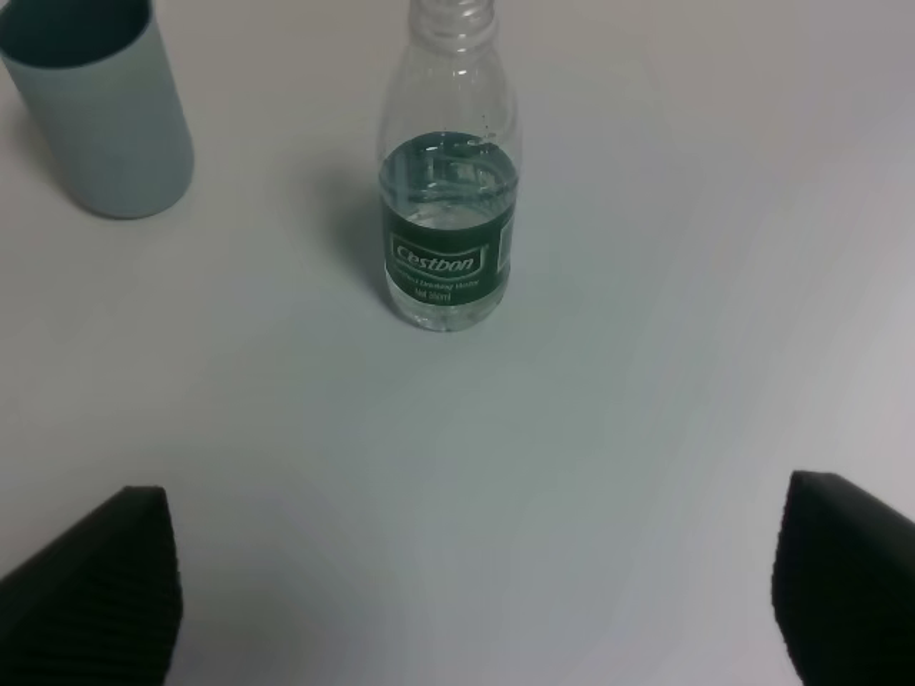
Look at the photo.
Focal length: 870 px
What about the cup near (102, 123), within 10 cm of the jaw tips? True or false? false
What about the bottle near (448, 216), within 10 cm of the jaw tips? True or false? false
